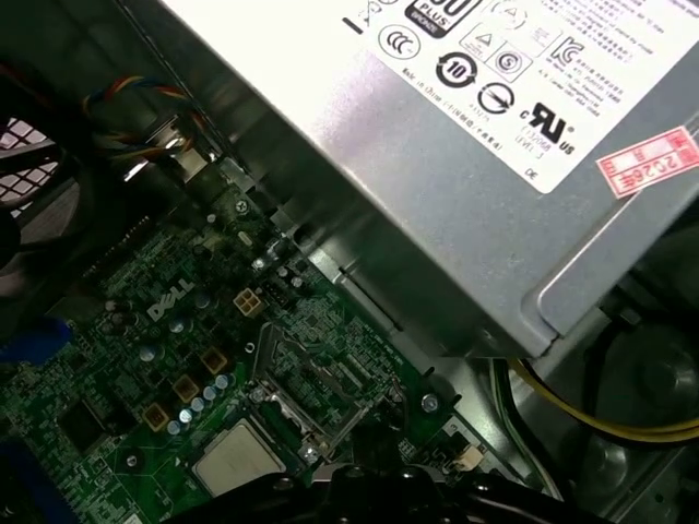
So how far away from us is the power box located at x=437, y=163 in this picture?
About 69 millimeters from the camera.
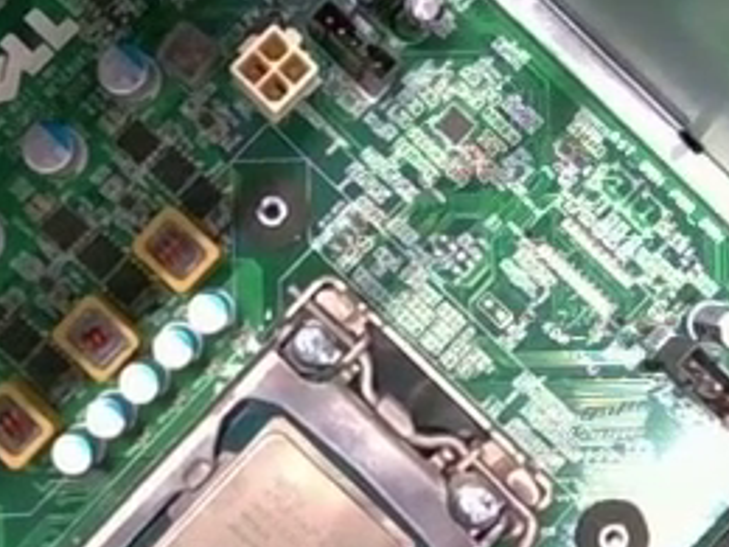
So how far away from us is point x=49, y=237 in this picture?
About 175 millimeters from the camera.
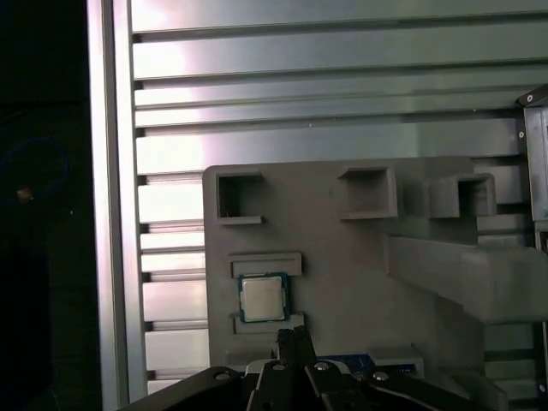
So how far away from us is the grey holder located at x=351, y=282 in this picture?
About 268 millimeters from the camera.
